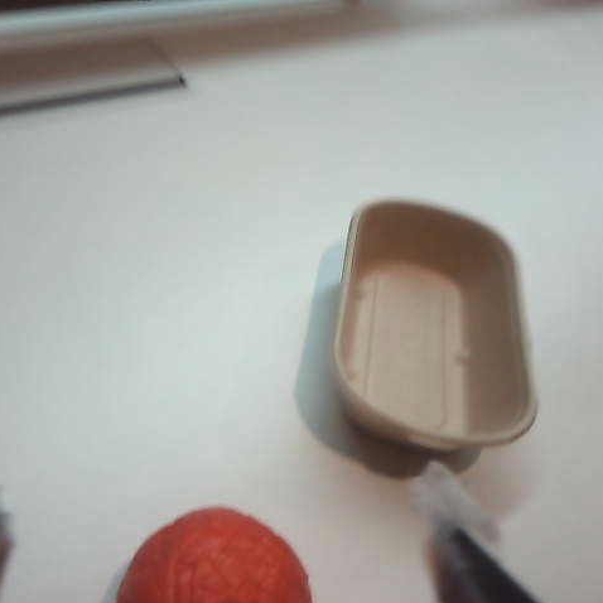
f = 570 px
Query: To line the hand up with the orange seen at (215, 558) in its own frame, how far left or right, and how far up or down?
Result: The gripper should go 0.4 in left and 4.0 in down.
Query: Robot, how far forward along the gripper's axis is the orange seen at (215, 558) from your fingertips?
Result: I'd say 2.8 in.
